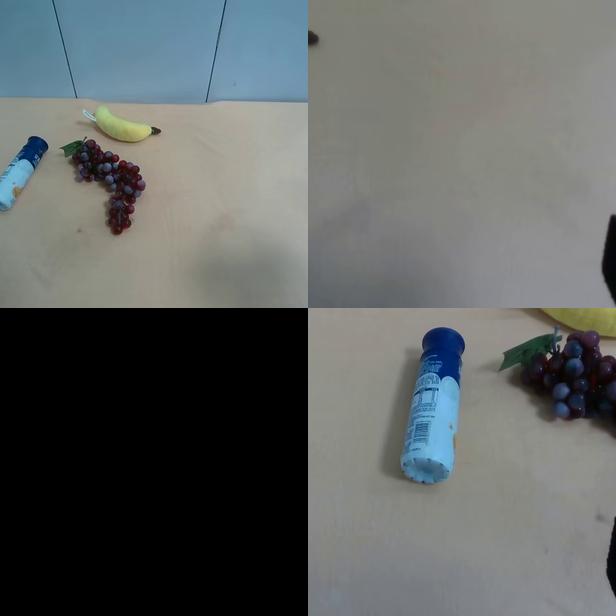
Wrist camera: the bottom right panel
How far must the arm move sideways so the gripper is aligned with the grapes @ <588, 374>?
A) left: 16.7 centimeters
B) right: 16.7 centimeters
B) right: 16.7 centimeters
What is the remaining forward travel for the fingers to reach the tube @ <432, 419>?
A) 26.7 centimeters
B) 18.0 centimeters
A) 26.7 centimeters
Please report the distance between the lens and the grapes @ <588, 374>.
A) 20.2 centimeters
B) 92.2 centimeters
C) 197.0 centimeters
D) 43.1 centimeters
D) 43.1 centimeters
